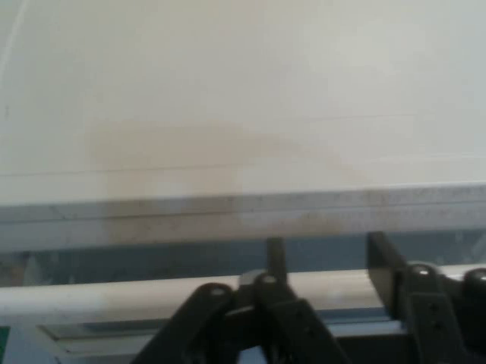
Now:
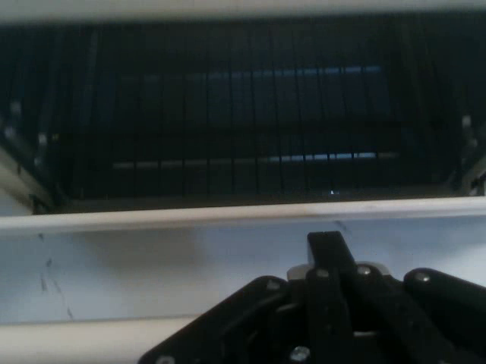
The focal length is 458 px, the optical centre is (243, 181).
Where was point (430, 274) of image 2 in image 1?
on the gripper
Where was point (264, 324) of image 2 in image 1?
moved
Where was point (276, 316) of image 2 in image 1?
moved
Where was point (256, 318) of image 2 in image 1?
moved
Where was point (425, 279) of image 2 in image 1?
on the gripper
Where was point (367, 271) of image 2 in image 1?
on the gripper
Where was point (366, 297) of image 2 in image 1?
on the gripper
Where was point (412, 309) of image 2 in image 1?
on the gripper
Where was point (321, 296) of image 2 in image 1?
on the gripper
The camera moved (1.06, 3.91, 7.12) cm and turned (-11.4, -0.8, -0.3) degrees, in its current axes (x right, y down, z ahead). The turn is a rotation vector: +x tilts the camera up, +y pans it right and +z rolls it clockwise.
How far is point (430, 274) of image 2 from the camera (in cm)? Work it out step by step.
Match in image 1: it moves with the camera, so can't triangulate
Depth by eye ≈ 13.7 cm
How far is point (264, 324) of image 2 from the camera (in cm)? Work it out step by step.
Match in image 1: it moved, so can't triangulate
Depth by eye ≈ 12.6 cm
